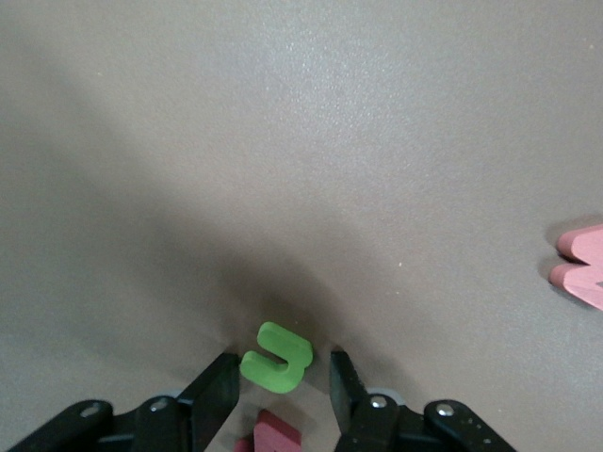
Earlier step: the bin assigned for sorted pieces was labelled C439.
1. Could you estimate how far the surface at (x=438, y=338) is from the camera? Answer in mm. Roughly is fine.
154 mm
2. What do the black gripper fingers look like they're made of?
Black plastic or painted metal, with metal screws
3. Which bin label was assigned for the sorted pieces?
The sorted pieces were assigned to bin C439.
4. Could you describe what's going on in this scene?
A black two-fingered gripper reaches in from the bottom over a plain greyish surface, with a curvy green letter-like piece between its fingertips. A pinkish-red piece is partly visible below it, and a light pink piece is cut off at the right edge. Soft shadows fall across the surface.
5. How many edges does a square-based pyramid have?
Eight edges
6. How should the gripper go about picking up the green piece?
Close both fingers gently and evenly on its sides so it doesn't twist or slip out.
